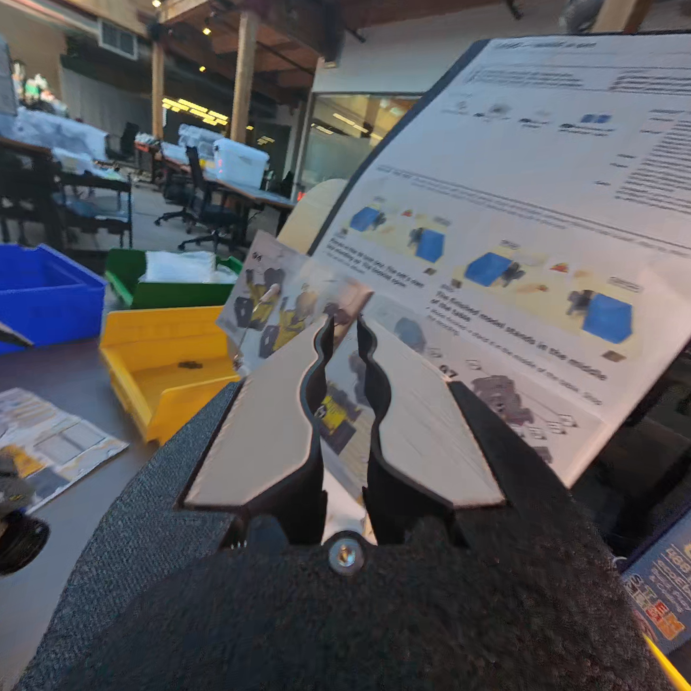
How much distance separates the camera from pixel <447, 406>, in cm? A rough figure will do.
I'd estimate 9 cm.
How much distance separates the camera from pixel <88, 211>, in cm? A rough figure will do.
I'd estimate 221 cm.
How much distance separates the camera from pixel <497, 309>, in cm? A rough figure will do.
I'd estimate 22 cm.
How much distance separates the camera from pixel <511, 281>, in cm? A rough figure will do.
I'd estimate 22 cm.
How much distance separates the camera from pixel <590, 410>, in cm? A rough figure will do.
I'd estimate 18 cm.
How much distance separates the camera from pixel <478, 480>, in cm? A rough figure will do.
I'd estimate 7 cm.
